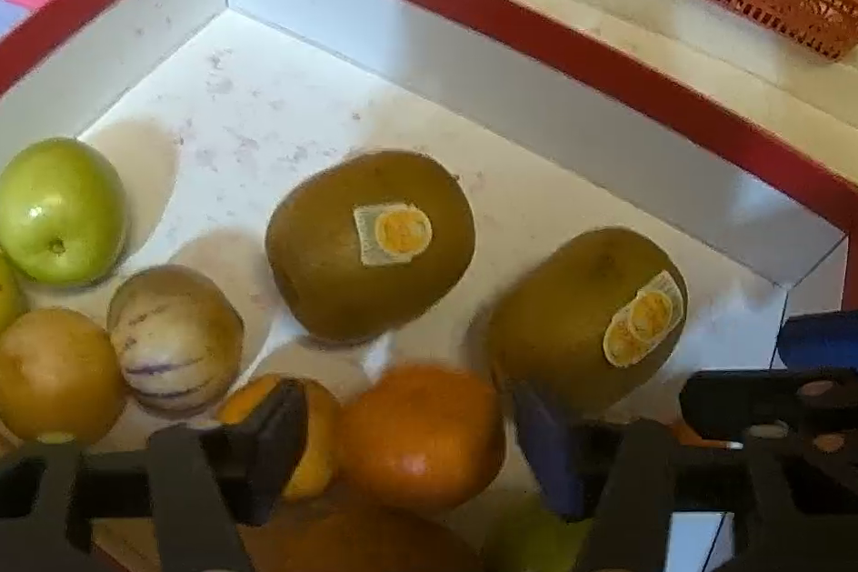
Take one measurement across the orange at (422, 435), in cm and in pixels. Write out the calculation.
Actual size ≈ 3.3 cm
Edge pixels: (409, 509), (435, 364)
Size in pixels = sqrt((435 - 409)^2 + (509 - 364)^2) = 147 px
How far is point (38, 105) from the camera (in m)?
0.232
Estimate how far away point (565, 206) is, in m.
0.269
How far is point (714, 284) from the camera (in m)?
0.255
